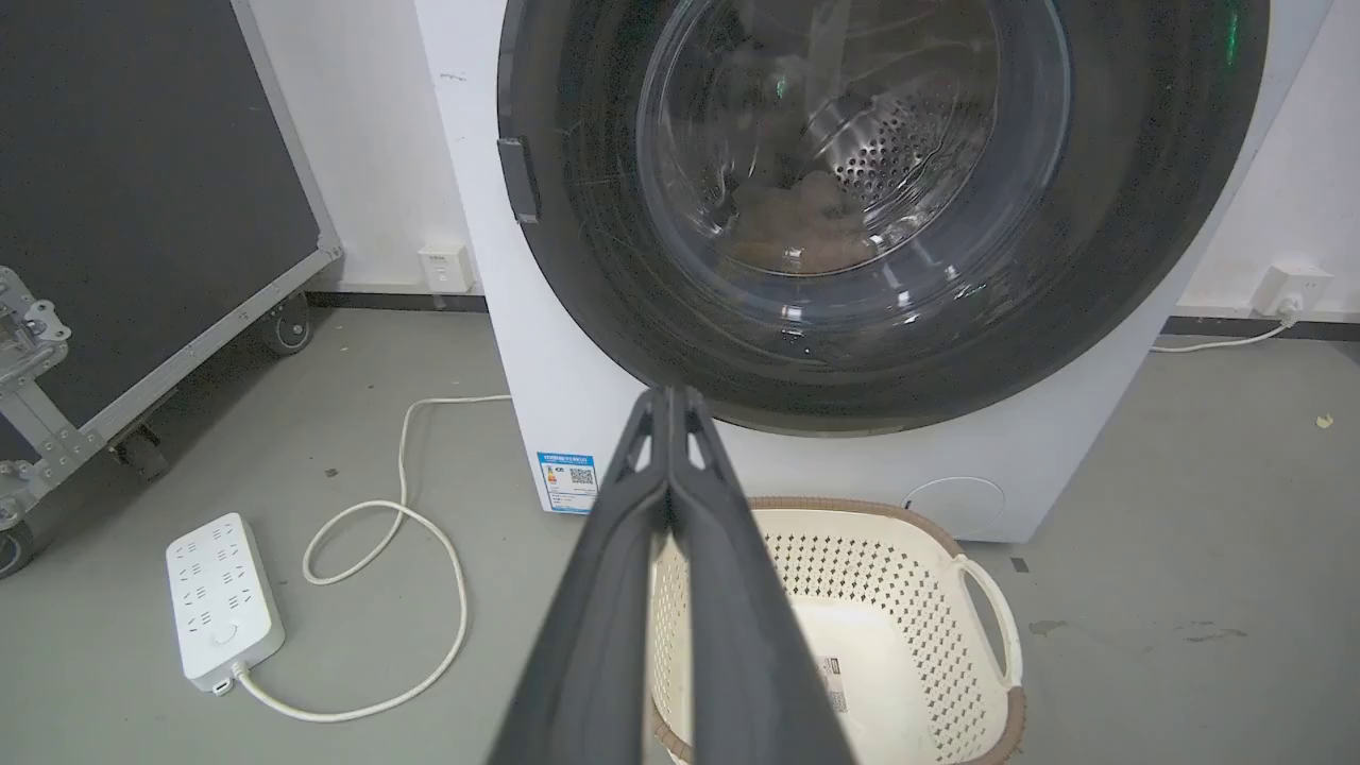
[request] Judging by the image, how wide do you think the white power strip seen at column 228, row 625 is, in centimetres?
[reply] ~11.0 centimetres
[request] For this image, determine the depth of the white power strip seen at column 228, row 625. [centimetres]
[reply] ~56.9 centimetres
